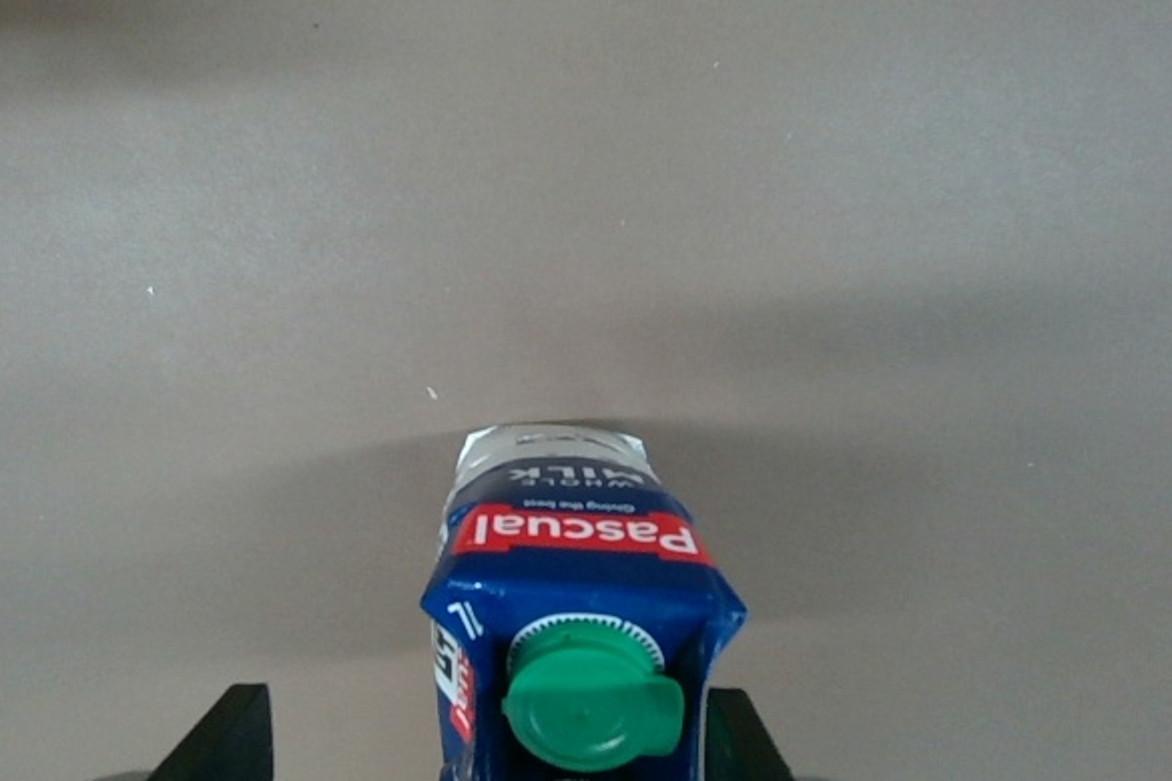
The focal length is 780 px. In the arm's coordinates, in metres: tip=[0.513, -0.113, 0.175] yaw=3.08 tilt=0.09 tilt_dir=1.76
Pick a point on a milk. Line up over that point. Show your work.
Milk: at (570, 697)
Going straight down, the gripper lands at: (487, 736)
Offset right in the image ~ 0.017 m
Offset up in the image ~ 0.014 m
Image right, in the arm's axes = (cos(yaw), sin(yaw)) = (cos(3.08), sin(3.08)) = (-0.998, 0.062)
Image up, in the arm's axes = (-sin(yaw), cos(yaw)) = (-0.062, -0.998)
Move = offset right * image right + offset up * image up = 0.017 * (-0.998, 0.062) + 0.014 * (-0.062, -0.998) = (-0.018, -0.013) m
New position = tip + move = (0.513, -0.113) + (-0.018, -0.013) = (0.495, -0.126) m
Length of the move = sqrt((-0.018)**2 + (-0.013)**2) = 0.022 m
Lined up already (within 0.02 m)? 0.022 >= 0.02, so no
